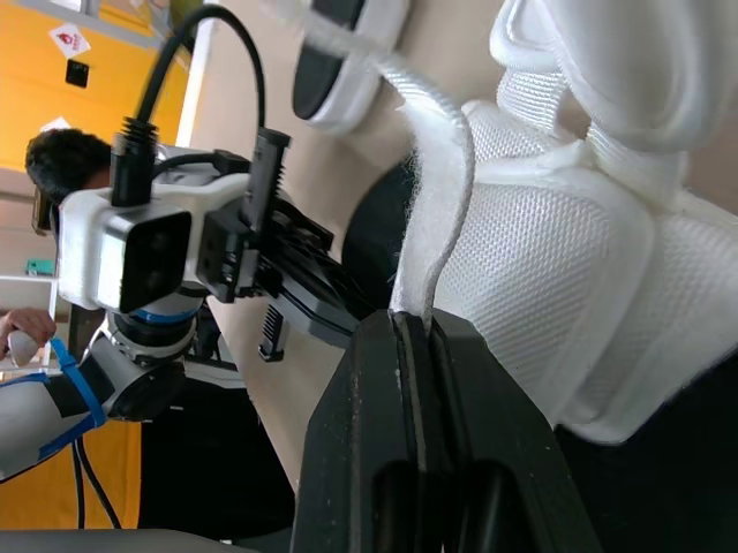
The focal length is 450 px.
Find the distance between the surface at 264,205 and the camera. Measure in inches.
7.9 in
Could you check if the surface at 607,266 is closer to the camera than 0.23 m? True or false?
true
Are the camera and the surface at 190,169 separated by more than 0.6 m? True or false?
false
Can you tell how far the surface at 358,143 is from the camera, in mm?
281 mm
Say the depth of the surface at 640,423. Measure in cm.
10.9 cm
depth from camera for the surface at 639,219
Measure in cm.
9.2 cm
